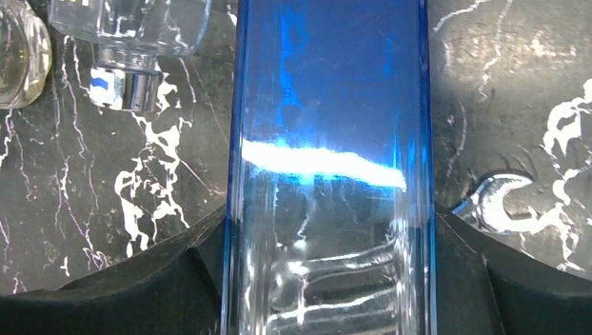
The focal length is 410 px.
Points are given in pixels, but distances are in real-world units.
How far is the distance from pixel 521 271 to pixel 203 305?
0.238 ft

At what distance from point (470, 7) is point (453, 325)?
0.170 m

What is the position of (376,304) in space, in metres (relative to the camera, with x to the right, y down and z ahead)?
(0.023, 0.038, 0.115)

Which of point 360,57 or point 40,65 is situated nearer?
point 360,57

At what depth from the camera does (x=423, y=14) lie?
4.75 inches

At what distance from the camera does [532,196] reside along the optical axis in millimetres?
211

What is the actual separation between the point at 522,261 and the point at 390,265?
0.039m

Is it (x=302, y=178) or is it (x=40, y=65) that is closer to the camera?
(x=302, y=178)

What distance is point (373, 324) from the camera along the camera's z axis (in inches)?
4.53

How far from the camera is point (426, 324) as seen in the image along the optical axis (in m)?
0.113

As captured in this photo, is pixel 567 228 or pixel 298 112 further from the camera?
pixel 567 228

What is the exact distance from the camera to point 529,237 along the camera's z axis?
21.5 cm

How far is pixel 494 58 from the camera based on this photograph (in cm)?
20.7

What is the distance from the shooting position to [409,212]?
11.6 centimetres

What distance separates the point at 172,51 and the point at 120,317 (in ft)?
0.626

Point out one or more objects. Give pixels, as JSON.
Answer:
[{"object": "blue glass wine bottle", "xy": [328, 63]}]

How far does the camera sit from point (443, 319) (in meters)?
0.113

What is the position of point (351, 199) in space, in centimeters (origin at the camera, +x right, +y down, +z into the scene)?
(1.6, 0.9, 11.9)
